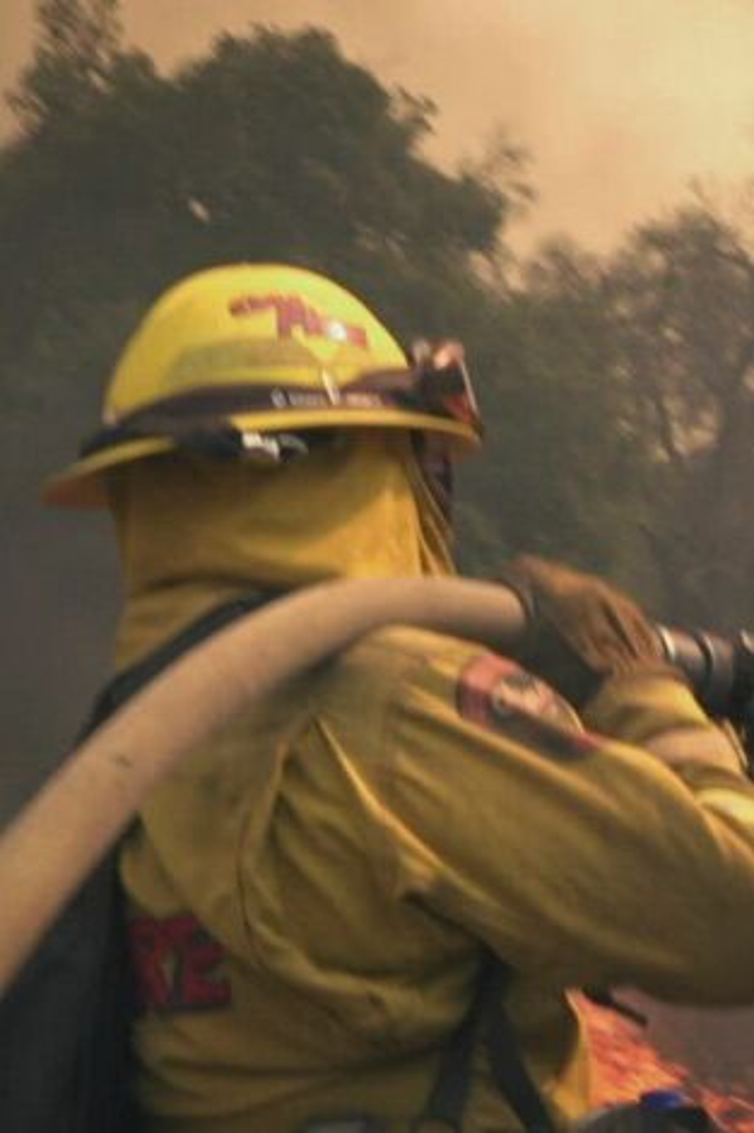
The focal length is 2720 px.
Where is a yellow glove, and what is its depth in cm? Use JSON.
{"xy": [581, 630], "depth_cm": 177.4}
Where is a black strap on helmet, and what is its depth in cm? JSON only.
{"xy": [268, 398], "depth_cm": 180.9}
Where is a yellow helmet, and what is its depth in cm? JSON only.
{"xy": [261, 377], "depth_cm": 182.1}
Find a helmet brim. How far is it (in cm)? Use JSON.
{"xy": [138, 449], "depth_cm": 182.3}
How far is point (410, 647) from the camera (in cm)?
169.3
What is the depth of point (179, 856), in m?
1.723
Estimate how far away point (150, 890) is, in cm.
175.3
